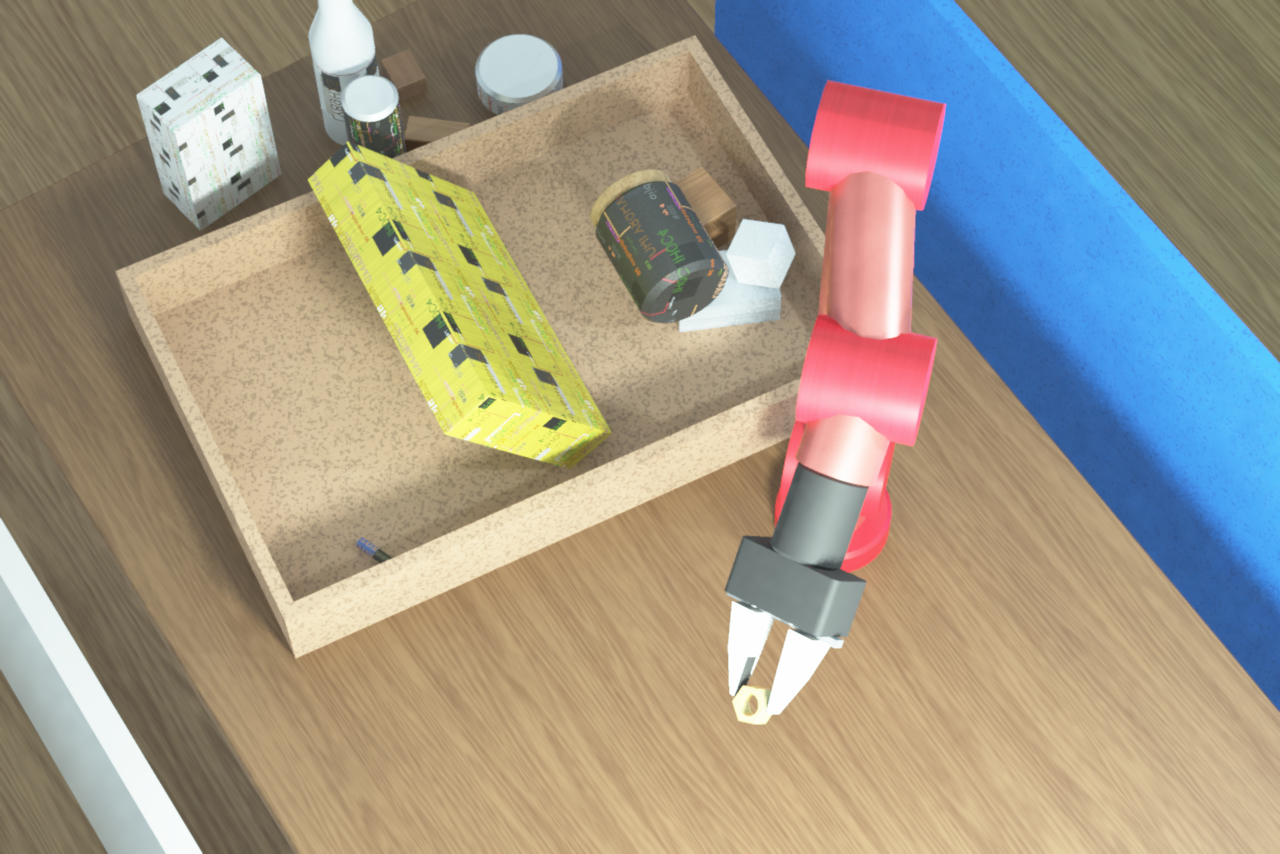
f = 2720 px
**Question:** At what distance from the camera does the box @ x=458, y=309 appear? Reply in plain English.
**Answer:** The depth is 2.38 m.

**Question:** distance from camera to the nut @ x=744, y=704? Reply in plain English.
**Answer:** Estimated at 1.99 m.

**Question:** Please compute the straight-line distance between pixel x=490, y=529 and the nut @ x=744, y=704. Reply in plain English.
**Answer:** About 0.45 m apart.

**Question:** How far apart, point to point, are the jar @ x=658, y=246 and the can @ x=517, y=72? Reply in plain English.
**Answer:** It's about 0.32 m.

